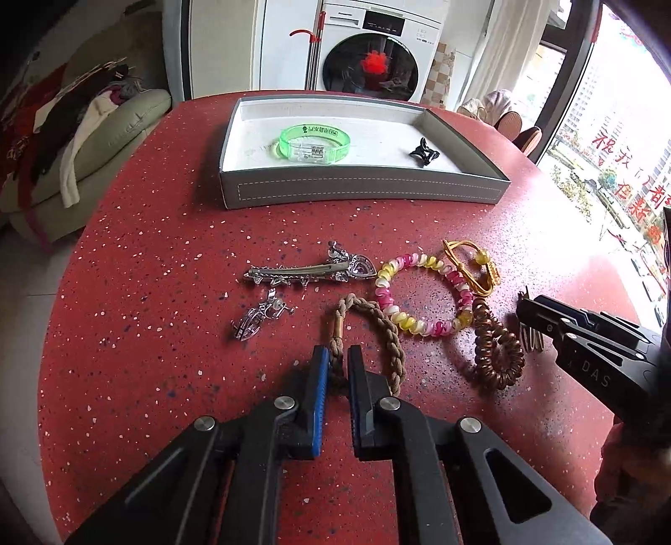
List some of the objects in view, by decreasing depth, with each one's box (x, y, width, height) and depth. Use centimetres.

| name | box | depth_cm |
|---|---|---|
| black claw clip | [409, 137, 31, 29] | 26.3 |
| green plastic wristband | [278, 124, 73, 40] | 21.8 |
| yellow hair tie | [442, 240, 59, 57] | 18.4 |
| silver hair clip | [243, 241, 134, 46] | 16.0 |
| colorful beaded bracelet | [375, 253, 99, 84] | 15.1 |
| brown braided hair tie | [329, 293, 77, 103] | 15.0 |
| silver hair clip | [233, 288, 62, 53] | 13.5 |
| brown spiral hair tie | [473, 297, 52, 93] | 13.1 |

